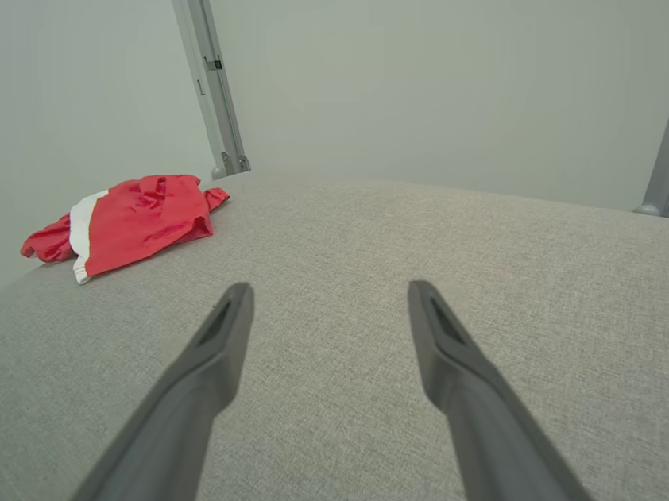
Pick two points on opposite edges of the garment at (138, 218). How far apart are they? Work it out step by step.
Real size: about 22.4 cm
Edge pixels: (38, 257), (219, 188)
Apparent size = sqrt((219 - 38)^2 + (257 - 188)^2) = 194 px
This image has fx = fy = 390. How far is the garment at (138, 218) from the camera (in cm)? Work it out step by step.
Depth = focal length * real size / apparent size = 390 * 22.4 / 194 = 45.0 cm
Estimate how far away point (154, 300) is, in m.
0.345
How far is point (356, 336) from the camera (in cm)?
26.8
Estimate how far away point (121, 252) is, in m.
0.411
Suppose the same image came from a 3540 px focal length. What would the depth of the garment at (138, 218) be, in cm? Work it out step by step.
Depth = focal length * real size / apparent size = 3540 * 22.4 / 194 = 408.7 cm
